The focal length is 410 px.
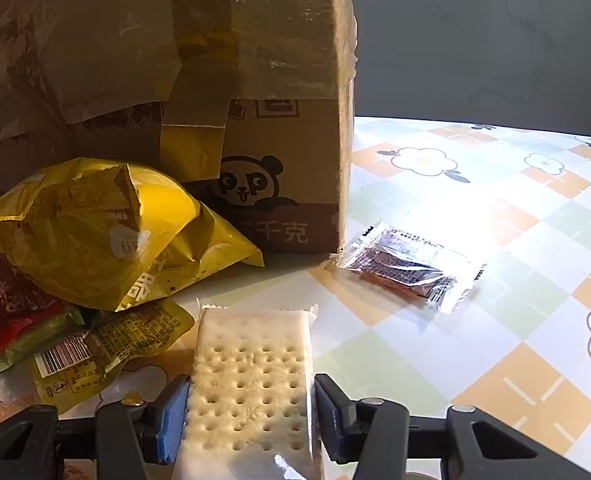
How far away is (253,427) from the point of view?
0.354 feet

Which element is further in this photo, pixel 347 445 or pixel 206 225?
pixel 206 225

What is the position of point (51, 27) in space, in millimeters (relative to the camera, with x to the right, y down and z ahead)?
(-122, -116, 170)

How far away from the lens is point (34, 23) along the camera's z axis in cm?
16.8

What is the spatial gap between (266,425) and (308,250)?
14.1 centimetres

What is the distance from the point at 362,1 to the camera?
1202 millimetres

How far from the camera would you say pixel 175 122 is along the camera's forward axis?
17.2 cm

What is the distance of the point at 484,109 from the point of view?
138.1 cm

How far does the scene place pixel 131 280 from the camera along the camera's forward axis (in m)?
0.17

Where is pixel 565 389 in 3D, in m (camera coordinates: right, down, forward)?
(0.128, 0.065, 0.155)

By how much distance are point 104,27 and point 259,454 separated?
0.20 metres

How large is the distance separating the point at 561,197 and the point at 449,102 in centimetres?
124.5

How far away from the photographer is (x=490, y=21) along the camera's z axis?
1.18 metres

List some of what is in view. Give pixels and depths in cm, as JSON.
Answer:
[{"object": "brown taped cardboard box", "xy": [141, 80], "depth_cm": 18.7}]

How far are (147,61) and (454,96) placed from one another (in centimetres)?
142.3

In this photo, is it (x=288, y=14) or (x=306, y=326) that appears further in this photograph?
(x=288, y=14)

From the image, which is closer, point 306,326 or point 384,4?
point 306,326

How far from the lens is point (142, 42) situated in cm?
17.4
